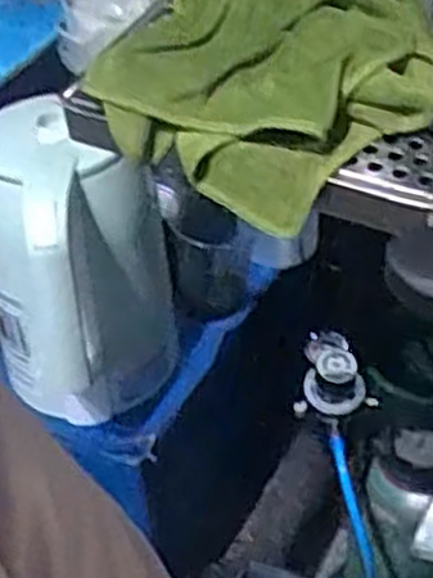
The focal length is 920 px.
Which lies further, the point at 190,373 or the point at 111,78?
the point at 190,373

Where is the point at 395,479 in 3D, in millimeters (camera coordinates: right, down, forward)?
(175, 186, 913)

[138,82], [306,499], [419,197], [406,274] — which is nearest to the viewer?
[406,274]

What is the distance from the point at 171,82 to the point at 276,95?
0.190 feet

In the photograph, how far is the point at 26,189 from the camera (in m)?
0.697

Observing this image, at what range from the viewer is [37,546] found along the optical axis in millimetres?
232

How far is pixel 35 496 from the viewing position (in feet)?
0.771

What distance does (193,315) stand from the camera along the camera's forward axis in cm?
90.2

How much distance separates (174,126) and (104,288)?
0.328m

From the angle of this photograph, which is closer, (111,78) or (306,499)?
(111,78)

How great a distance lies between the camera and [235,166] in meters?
0.488

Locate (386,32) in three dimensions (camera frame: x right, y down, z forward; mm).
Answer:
(95, -143, 503)

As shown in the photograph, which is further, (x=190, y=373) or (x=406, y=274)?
(x=190, y=373)

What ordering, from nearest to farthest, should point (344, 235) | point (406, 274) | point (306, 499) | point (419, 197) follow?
point (406, 274), point (419, 197), point (344, 235), point (306, 499)

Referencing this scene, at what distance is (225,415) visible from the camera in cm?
103.3

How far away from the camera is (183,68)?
1.615ft

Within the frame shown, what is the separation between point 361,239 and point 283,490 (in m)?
0.307

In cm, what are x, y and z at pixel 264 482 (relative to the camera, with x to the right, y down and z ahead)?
(5.3, 21.2, 103.2)

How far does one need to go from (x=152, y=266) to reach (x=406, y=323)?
254mm

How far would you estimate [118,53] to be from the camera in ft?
1.634

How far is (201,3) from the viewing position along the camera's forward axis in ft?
1.765

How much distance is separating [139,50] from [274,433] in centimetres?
60.2

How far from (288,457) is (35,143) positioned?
465 millimetres
